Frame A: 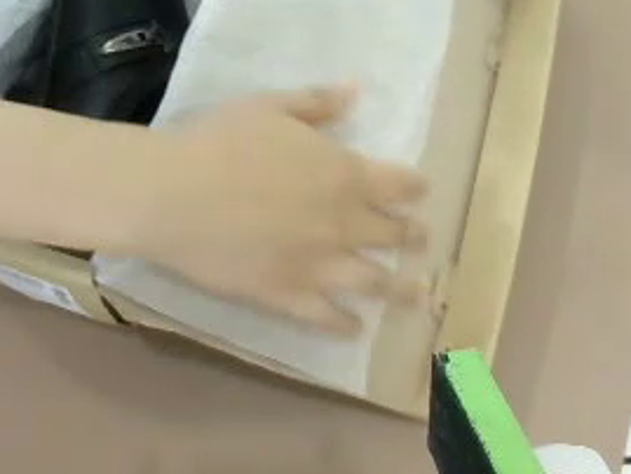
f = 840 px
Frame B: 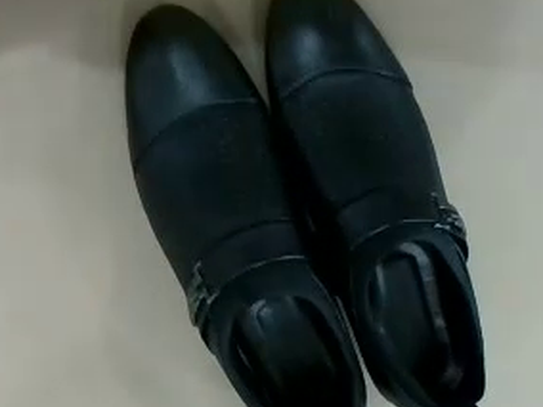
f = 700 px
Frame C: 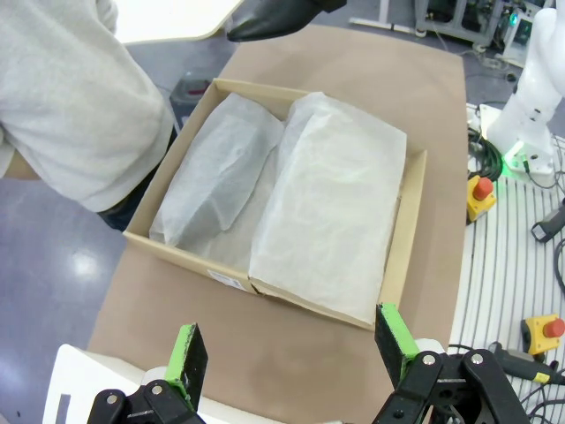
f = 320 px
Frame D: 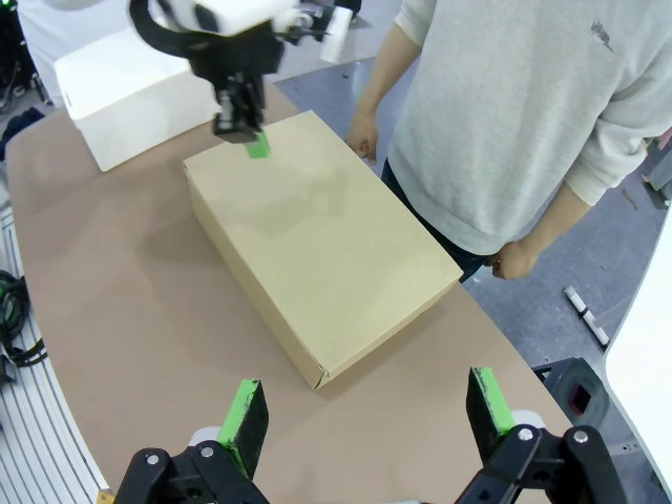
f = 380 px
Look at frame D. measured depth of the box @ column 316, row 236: 16.7 inches.
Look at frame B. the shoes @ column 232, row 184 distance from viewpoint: 14.0 inches.
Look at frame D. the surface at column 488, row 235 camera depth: 24.3 inches.
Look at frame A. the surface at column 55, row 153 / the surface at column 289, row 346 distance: 6.0 inches.
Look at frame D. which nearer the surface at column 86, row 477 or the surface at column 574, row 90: The surface at column 574, row 90.
